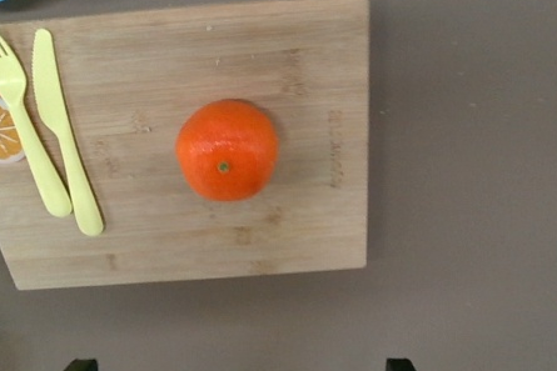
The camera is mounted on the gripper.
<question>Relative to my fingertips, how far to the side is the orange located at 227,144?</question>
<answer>left by 0.9 inches</answer>
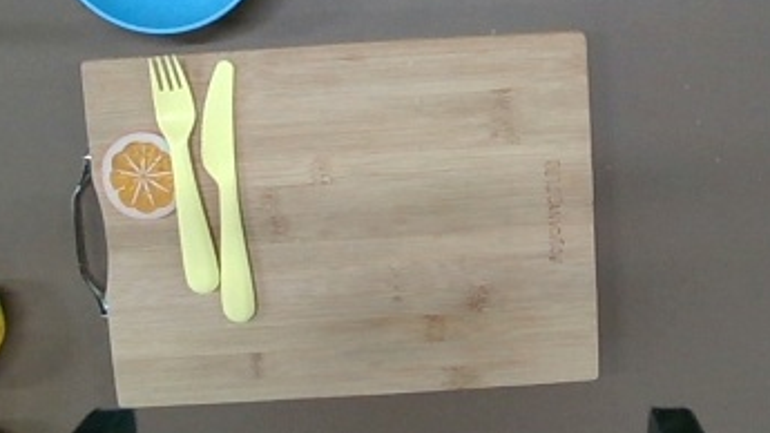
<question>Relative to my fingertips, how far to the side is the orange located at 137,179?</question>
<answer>left by 7.7 inches</answer>
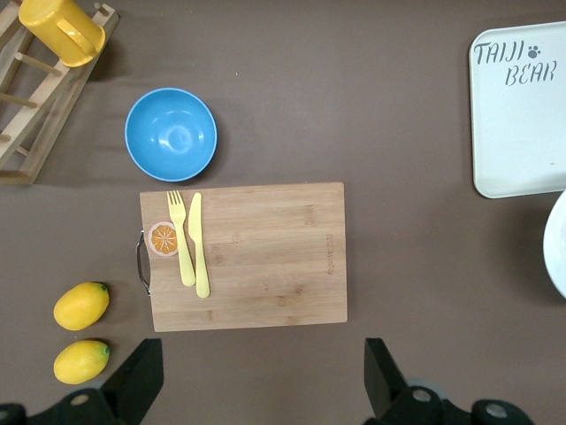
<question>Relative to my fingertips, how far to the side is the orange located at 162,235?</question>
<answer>left by 7.5 inches</answer>
